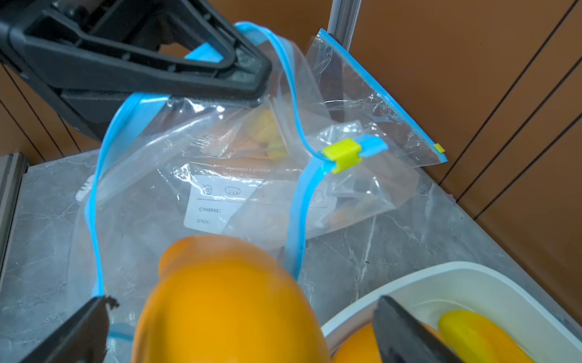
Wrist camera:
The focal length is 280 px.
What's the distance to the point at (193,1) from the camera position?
0.103 m
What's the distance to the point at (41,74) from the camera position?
0.086 m
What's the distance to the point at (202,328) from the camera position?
0.080 m
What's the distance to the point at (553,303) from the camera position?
0.468 m
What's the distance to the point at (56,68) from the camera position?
0.084 m
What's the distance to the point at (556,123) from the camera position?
0.407 m
